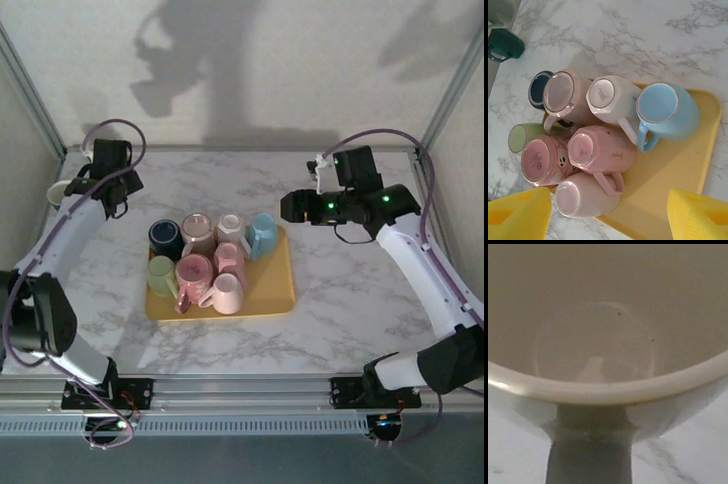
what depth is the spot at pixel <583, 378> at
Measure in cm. Approximately 12.3 centimeters.
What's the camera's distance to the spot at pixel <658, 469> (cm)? 30.8 centimeters from the camera.
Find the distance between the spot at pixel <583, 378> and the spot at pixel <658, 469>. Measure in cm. Close to 20.2 centimeters.
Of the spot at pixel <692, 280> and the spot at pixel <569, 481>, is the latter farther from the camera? No
